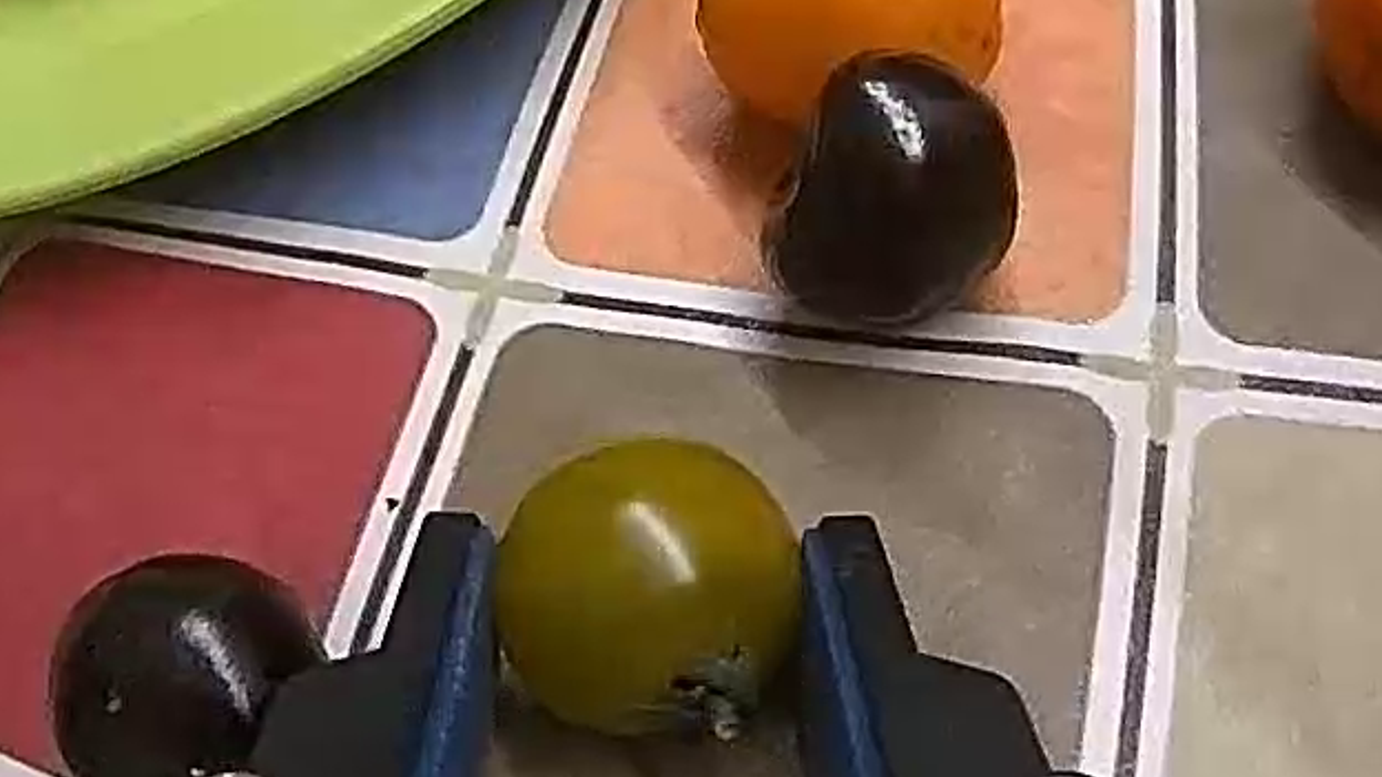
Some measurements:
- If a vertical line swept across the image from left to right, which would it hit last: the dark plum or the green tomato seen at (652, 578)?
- the dark plum
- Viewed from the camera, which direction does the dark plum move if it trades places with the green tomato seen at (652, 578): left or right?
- left
